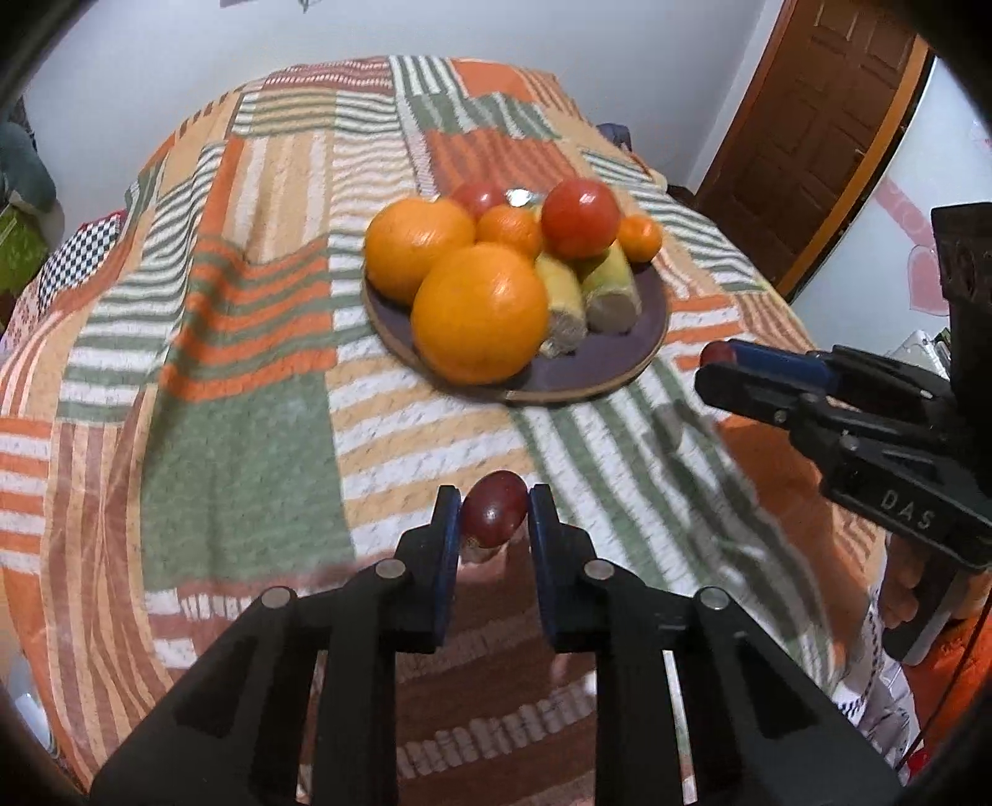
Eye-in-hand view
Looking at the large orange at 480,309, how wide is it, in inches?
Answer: 2in
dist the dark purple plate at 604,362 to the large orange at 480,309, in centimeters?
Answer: 9cm
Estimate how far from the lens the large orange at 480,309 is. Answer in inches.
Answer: 6in
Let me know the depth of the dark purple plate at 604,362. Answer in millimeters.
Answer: 201mm
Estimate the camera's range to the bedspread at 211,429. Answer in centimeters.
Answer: 15cm
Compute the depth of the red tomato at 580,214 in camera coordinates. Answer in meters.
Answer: 0.18m
